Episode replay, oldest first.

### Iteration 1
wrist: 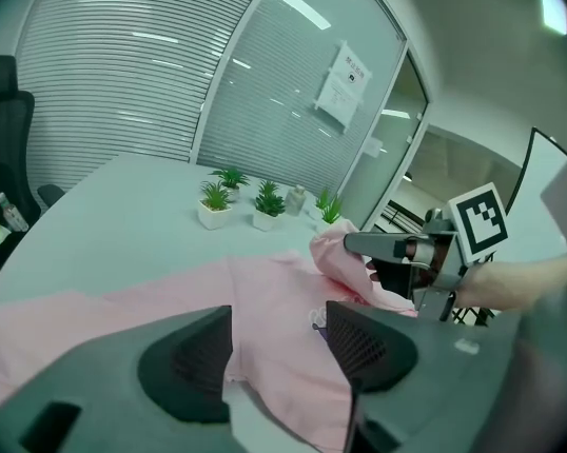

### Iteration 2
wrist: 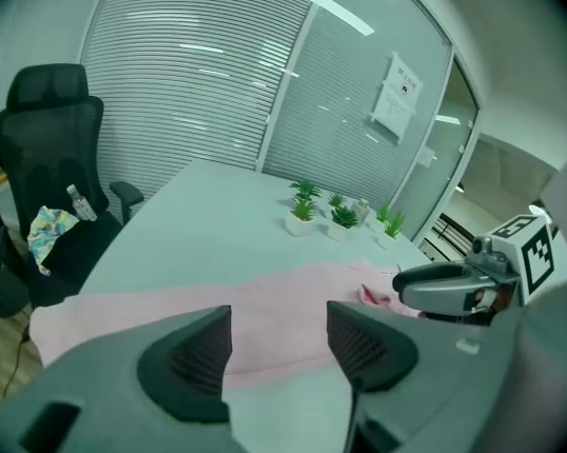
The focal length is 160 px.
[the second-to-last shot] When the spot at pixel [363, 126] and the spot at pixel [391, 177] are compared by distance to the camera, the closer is the spot at pixel [363, 126].
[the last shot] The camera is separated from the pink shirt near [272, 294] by 21.2 centimeters.
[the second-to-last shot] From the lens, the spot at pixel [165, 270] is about 18.0 centimeters away.
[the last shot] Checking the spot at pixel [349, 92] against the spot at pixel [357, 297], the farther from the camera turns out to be the spot at pixel [349, 92].
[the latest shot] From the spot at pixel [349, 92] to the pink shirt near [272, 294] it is 101.4 centimeters.
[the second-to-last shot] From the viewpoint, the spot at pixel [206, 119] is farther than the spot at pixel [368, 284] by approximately 37.5 centimeters.
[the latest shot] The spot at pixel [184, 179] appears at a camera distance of 43.6 centimeters.
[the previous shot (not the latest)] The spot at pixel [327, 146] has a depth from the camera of 101.2 centimeters.
